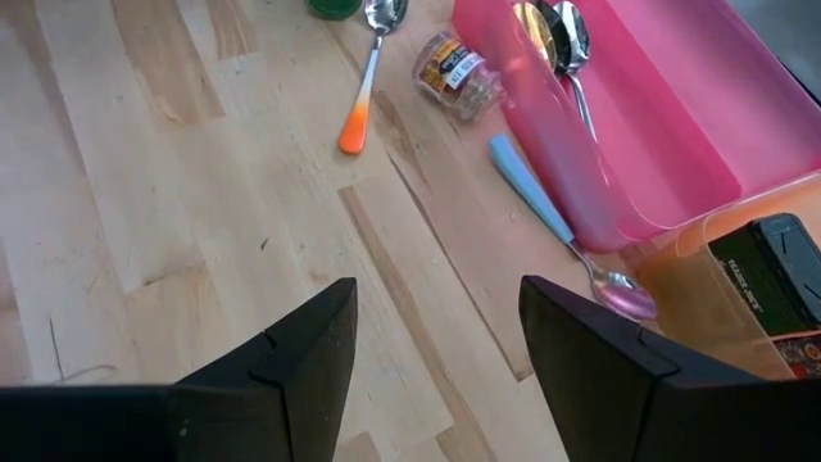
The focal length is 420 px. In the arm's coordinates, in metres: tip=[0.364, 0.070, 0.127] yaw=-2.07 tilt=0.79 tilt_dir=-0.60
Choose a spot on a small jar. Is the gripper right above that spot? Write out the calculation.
Small jar: pixel (454, 76)
Going straight down, the gripper lands at: (401, 363)
Offset right in the picture ≈ 0.030 m
Offset up in the picture ≈ 0.181 m
Picture right, in the arm's axes = (cos(yaw), sin(yaw)) = (cos(-2.07), sin(-2.07)) = (-0.479, -0.878)
Picture up, in the arm's axes = (-sin(yaw), cos(yaw)) = (0.878, -0.479)
Move = offset right · picture right + offset up · picture up = 0.030 · (-0.479, -0.878) + 0.181 · (0.878, -0.479) = (0.145, -0.113) m
Goal = tip + move = (0.364, 0.070) + (0.145, -0.113) = (0.509, -0.043) m
Length of the move = √(0.145² + (-0.113)²) = 0.184 m
Lined up (within 0.02 m)? 0.184 ≥ 0.02, so no
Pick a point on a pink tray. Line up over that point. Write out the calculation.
Pink tray: pixel (708, 117)
Going straight down, the gripper lands at: (401, 363)
Offset right in the picture ≈ 0.266 m
Offset up in the picture ≈ 0.209 m
Picture right, in the arm's axes = (cos(yaw), sin(yaw)) = (cos(-2.07), sin(-2.07)) = (-0.479, -0.878)
Picture up, in the arm's axes = (-sin(yaw), cos(yaw)) = (0.878, -0.479)
Move = offset right · picture right + offset up · picture up = 0.266 · (-0.479, -0.878) + 0.209 · (0.878, -0.479) = (0.056, -0.334) m
Goal = tip + move = (0.364, 0.070) + (0.056, -0.334) = (0.420, -0.264) m
Length of the move = √(0.056² + (-0.334)²) = 0.339 m
Lined up already (within 0.02 m)? 0.339 ≥ 0.02, so no
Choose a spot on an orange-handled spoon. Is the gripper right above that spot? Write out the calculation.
Orange-handled spoon: pixel (382, 21)
Going straight down, the gripper lands at: (401, 363)
Offset right in the picture ≈ -0.019 m
Offset up in the picture ≈ 0.255 m
Picture right, in the arm's axes = (cos(yaw), sin(yaw)) = (cos(-2.07), sin(-2.07)) = (-0.479, -0.878)
Picture up, in the arm's axes = (-sin(yaw), cos(yaw)) = (0.878, -0.479)
Move = offset right · picture right + offset up · picture up = -0.019 · (-0.479, -0.878) + 0.255 · (0.878, -0.479) = (0.233, -0.105) m
Goal = tip + move = (0.364, 0.070) + (0.233, -0.105) = (0.597, -0.035) m
Length of the move = √(0.233² + (-0.105)²) = 0.256 m
Lined up (within 0.02 m)? 0.256 ≥ 0.02, so no
